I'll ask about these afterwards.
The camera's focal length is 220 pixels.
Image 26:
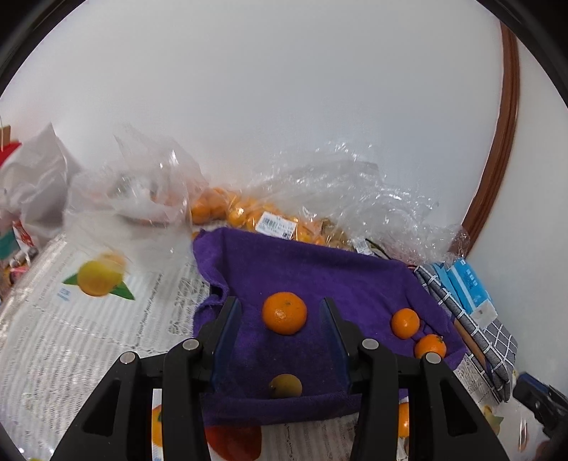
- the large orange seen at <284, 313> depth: 18.4 cm
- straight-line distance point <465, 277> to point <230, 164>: 54.5 cm
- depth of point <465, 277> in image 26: 34.9 cm
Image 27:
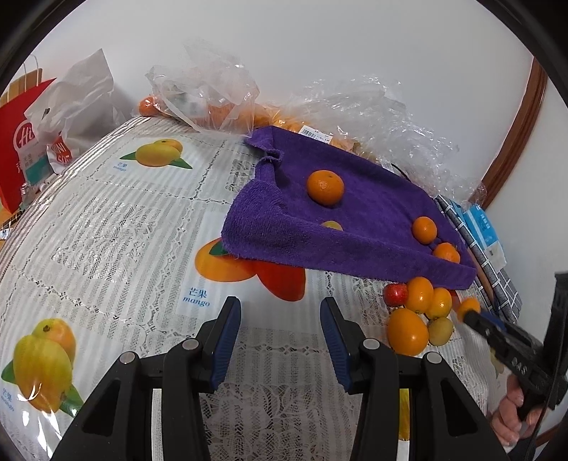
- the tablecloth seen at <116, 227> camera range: 13.3 cm
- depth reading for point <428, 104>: 39.4 cm
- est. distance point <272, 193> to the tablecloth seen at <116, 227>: 12.4 cm
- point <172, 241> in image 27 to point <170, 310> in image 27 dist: 5.4 cm
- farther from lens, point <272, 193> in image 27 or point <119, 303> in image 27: point <272, 193> in image 27
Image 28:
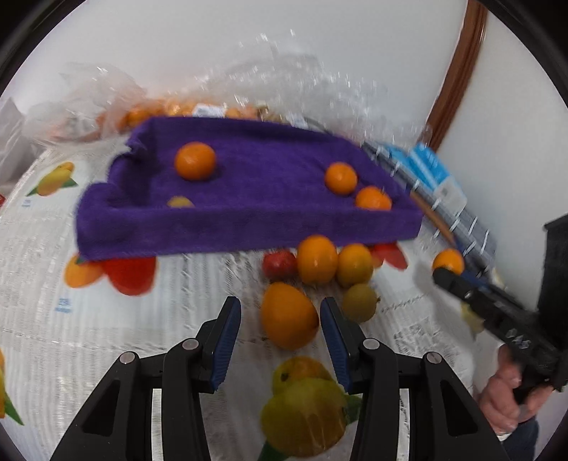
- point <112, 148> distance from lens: 21.9 cm
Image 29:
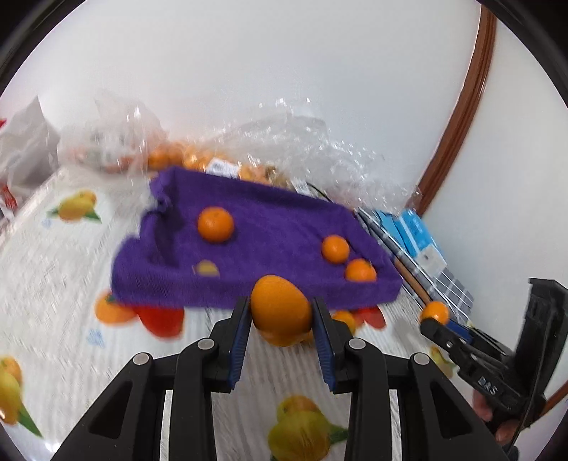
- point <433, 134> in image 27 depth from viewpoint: 38.8 cm
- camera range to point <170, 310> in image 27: 11.1 cm
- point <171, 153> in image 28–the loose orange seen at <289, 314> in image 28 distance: 22.9 cm
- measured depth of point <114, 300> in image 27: 9.8 cm
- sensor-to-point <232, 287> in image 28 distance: 14.3 cm
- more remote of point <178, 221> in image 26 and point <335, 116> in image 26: point <335, 116> in image 26
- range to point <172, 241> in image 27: 14.5 cm
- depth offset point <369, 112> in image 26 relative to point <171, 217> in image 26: 19.1 cm
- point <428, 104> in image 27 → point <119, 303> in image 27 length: 65.6 cm
